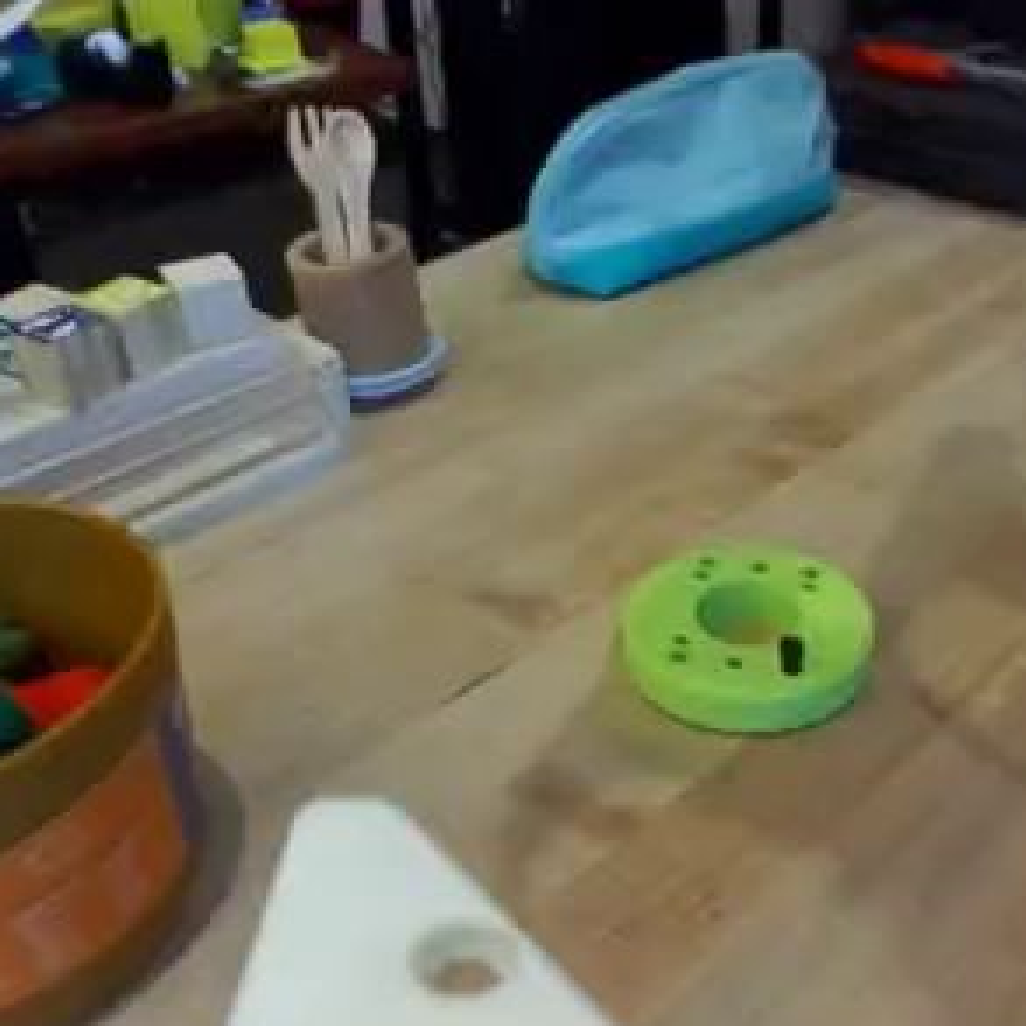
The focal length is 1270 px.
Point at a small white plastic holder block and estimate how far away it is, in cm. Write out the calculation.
Location: (204, 281)
Edge pixels: (196, 260), (228, 341)
Span in the image = sqrt((228 - 196)^2 + (341 - 260)^2) = 87 px
True span: about 3.6 cm
Distance = focal length * true span / span in the image = 1270 * 3.6 / 87 = 52.6 cm
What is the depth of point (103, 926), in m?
0.327
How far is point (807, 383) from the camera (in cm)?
62.7
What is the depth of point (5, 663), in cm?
37.9
